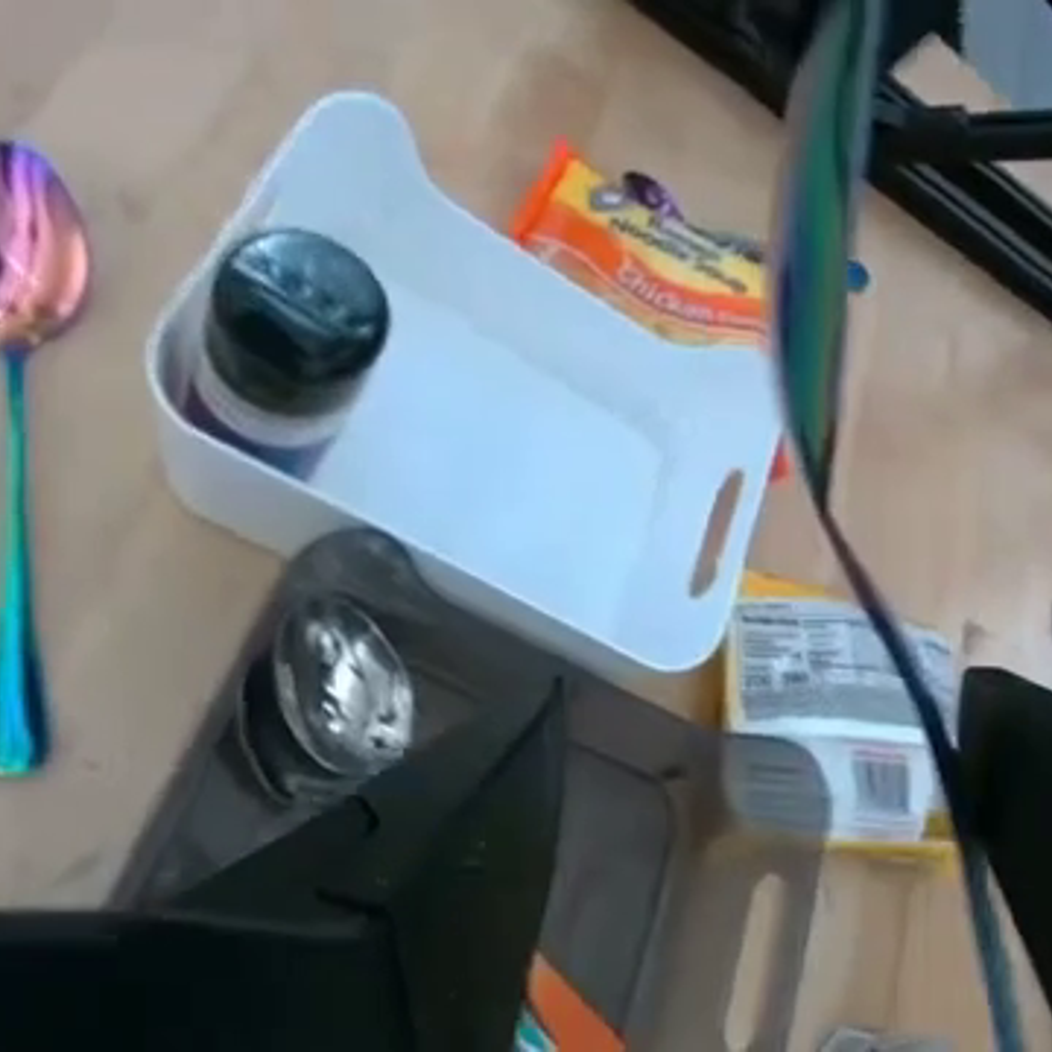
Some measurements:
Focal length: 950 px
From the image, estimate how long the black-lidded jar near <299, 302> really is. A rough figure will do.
62 millimeters
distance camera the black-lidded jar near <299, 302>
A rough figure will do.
240 millimeters
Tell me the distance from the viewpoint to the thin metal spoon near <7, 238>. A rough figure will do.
297 millimeters
